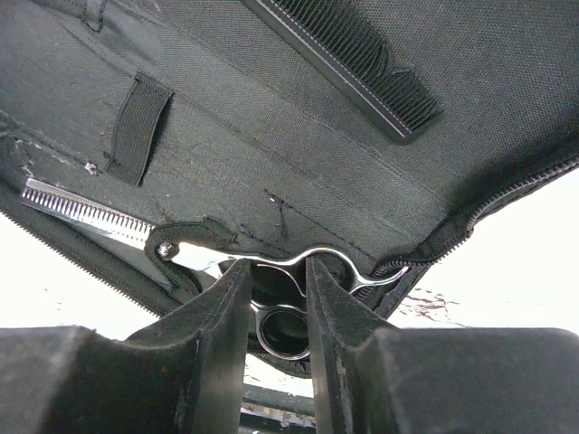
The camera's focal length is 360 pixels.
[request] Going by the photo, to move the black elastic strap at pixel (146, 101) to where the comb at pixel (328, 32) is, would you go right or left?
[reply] right
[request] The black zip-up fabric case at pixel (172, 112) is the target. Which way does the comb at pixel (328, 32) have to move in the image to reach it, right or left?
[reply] left
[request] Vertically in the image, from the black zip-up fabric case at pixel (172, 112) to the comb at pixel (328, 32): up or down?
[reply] up
